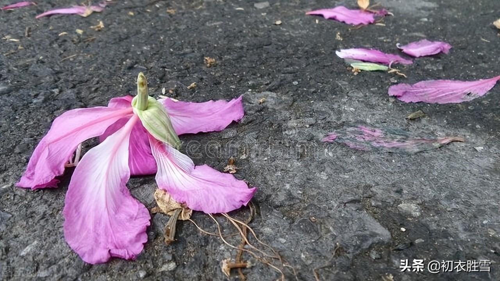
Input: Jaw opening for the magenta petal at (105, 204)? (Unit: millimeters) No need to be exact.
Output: about 31 mm
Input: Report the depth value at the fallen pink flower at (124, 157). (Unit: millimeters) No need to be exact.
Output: about 289 mm
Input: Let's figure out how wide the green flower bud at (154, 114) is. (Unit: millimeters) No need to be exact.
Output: about 10 mm
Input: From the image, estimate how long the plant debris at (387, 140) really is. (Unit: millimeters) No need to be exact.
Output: about 63 mm
